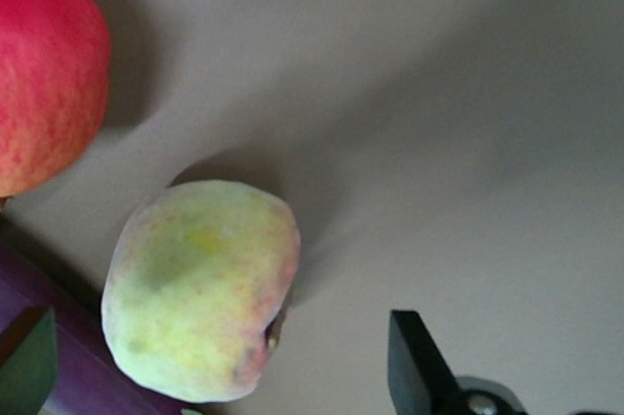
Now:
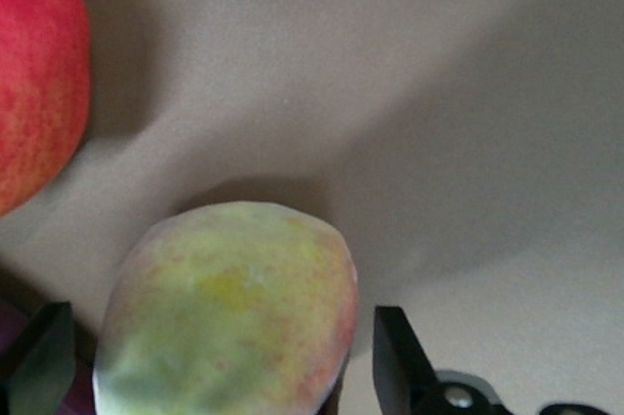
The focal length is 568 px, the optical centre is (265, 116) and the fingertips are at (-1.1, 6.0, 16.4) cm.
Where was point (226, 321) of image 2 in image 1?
[204, 261]
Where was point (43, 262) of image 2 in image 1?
[52, 224]
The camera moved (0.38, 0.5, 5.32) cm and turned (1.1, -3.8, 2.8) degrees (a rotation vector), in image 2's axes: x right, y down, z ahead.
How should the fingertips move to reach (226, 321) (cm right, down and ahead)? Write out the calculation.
Same point in image 1: (204, 261)
Lens distortion: small
Corrected for the turn = (204, 261) rotated by (-1.1, 3.8, -2.8) degrees = (249, 274)
Disparity in y = 274 − 321 = -47 px
Pixels from centre = 274 − 116 = 158 px
Depth = (focal length × move down − pixels from centre × move ahead) / disparity = (568 × 0.5 − 158 × 5.32) / (-47) = (284 − 840.56) / (-47) = -556.56 / (-47) = 11.8 cm
Right of the camera = (x − centre x) × depth / focal length = (226 − 265) × 11.8 / 568 = -0.8 cm
Down from the camera = (y − centre y) × depth / focal length = (321 − 116) × 11.8 / 568 = 4.3 cm
From the fingertips = (right, down, depth) − fingertips = (-0.8, 4.3, 11.8) − (-1.1, 6.0, 16.4) = (0.3, -1.7, -4.6) cm
Between the fingers? no
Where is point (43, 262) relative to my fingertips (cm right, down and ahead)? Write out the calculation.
Same point in image 1: (52, 224)
Lens distortion: small
Corrected for the turn = (52, 224) rotated by (-1.1, 3.8, -2.8) degrees = (99, 242)
Disparity in x = 99 − 43 = 56 px
Pixels from centre = 99 − 265 = -166 px
Depth = (focal length × move right − pixels from centre × move ahead) / disparity = (568 × 0.38 − (-166) × 5.32) / 56 = (215.84 − (-883.12)) / 56 = 1098.96 / 56 = 19.6 cm
Right of the camera = (x − centre x) × depth / focal length = (43 − 265) × 19.6 / 568 = -7.7 cm
Down from the camera = (y − centre y) × depth / focal length = (262 − 116) × 19.6 / 568 = 5.0 cm
From the fingertips = (right, down, depth) − fingertips = (-7.7, 5.0, 19.6) − (-1.1, 6.0, 16.4) = (-6.6, -1.0, 3.2) cm
Between the fingers? no
